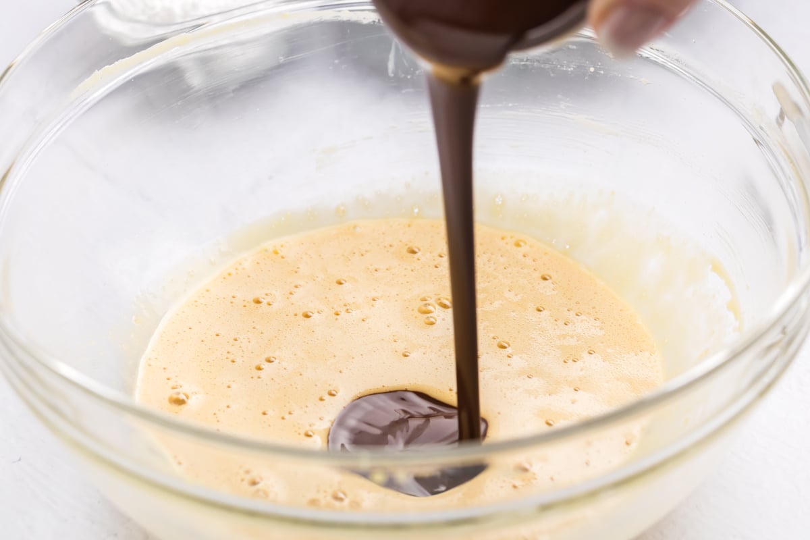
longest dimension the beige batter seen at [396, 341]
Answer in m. 0.159 meters
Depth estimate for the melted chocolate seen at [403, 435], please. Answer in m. 0.401 meters
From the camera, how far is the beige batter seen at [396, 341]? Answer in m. 0.437 meters
